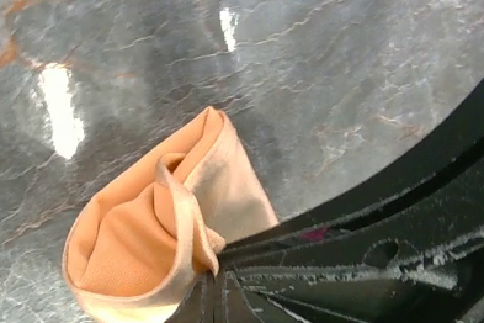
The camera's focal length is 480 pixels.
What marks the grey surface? Marble-like veins, some rusty brown
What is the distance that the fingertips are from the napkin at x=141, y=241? 2.6 cm
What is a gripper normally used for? It is used to grasp and hold objects.
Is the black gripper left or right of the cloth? Right
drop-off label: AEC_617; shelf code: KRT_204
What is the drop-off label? The drop-off label is AEC_617.
